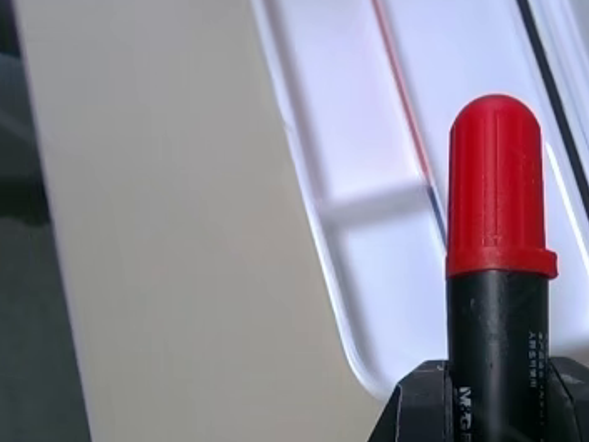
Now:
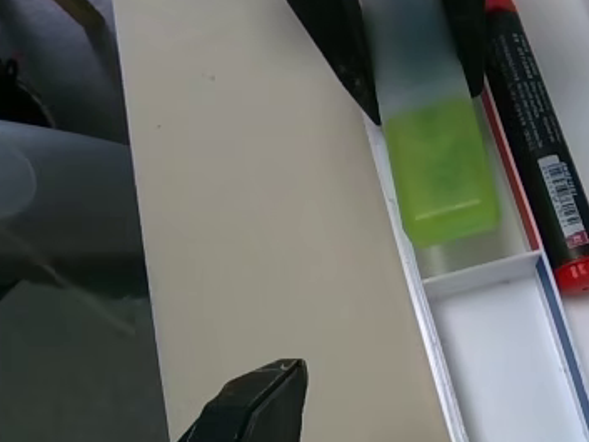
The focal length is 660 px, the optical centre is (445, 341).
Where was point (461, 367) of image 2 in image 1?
[357, 289]
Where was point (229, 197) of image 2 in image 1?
[129, 123]
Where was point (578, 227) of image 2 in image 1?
hidden
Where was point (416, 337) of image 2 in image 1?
[315, 261]
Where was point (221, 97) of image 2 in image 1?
[116, 18]
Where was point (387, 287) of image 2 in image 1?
[288, 213]
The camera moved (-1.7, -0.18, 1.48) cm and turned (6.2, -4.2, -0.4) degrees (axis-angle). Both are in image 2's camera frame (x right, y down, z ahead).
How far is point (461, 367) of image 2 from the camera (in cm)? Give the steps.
Same point in image 1: (357, 289)
Lens distortion: small
Without the rotation = (357, 289) rotated by (-6.2, 4.2, 0.4) degrees = (406, 360)
Shift in x = 406 − 461 = -55 px
Pixels from centre = 406 − 445 = -39 px
Depth = (focal length × move right − pixels from centre × move ahead) / shift = (660 × (-1.7) − (-39) × 1.48) / (-55) = (-1122 − (-57.72)) / (-55) = -1064.28 / (-55) = 19.4 cm
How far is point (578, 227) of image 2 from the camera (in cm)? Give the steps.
Same point in image 1: hidden, so can't triangulate
Estimated depth ≈ 19.1 cm
